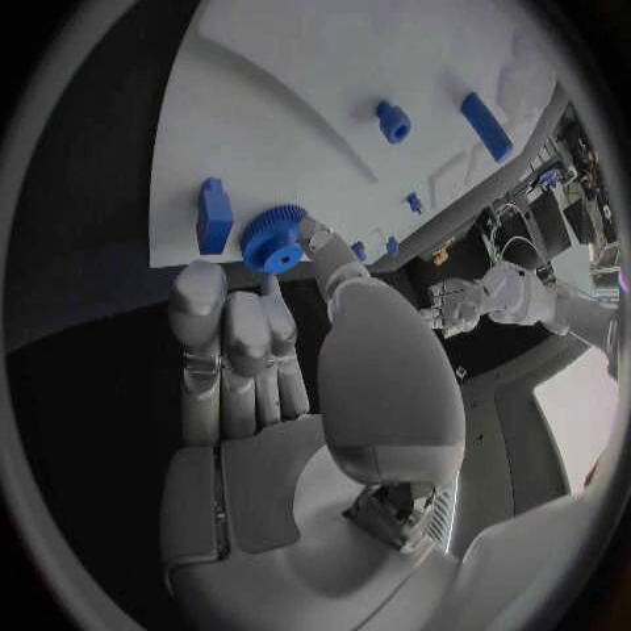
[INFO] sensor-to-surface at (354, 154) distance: 97 mm
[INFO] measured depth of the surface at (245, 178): 82 mm
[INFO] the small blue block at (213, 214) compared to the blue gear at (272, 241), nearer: The small blue block
